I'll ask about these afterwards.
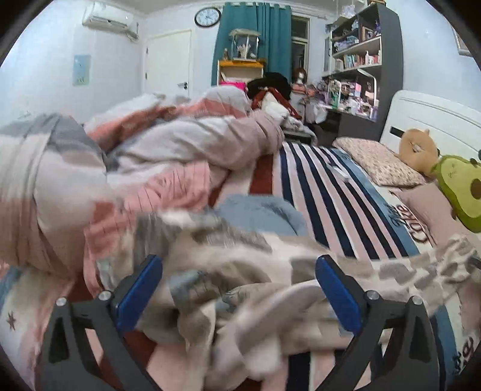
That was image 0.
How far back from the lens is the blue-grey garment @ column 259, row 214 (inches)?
About 13 inches
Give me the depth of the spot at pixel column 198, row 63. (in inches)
About 88 inches
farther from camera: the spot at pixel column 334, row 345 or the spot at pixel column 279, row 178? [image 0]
The spot at pixel column 279, row 178
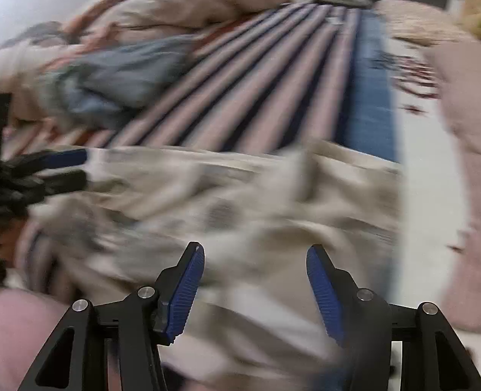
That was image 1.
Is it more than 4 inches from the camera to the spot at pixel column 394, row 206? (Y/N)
Y
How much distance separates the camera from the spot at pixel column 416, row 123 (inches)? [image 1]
About 10 inches
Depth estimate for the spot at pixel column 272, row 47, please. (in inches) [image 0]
About 76 inches
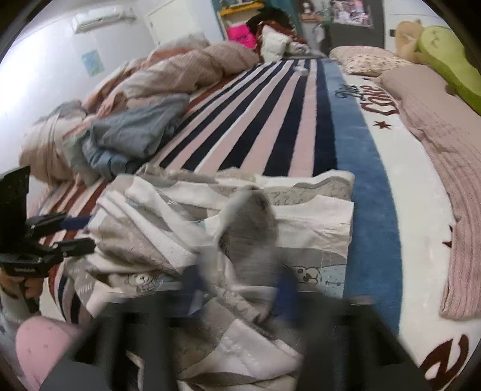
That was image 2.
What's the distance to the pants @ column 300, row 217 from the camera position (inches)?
About 5 inches
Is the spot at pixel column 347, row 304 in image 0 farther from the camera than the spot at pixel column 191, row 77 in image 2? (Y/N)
N
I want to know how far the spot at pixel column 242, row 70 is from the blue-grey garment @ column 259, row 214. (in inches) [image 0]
About 103 inches
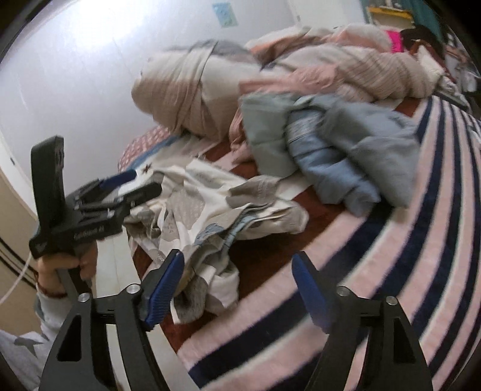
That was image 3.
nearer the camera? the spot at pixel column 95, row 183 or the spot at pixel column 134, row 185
The spot at pixel column 95, row 183
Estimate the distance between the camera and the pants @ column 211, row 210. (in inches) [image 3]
About 9 inches
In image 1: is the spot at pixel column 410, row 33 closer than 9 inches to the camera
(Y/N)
N
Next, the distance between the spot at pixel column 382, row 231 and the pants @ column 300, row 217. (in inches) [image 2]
About 4 inches
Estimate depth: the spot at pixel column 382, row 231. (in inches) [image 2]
About 5 inches
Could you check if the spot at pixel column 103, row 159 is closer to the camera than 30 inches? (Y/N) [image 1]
Y
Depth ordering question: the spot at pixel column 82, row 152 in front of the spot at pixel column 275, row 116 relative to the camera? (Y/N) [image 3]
N
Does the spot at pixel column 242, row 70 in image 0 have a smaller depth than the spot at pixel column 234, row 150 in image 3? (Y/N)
N
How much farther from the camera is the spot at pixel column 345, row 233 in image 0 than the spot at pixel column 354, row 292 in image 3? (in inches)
11 inches
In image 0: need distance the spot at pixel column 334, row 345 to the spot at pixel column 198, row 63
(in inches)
About 126 inches
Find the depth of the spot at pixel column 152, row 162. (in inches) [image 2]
About 13 inches
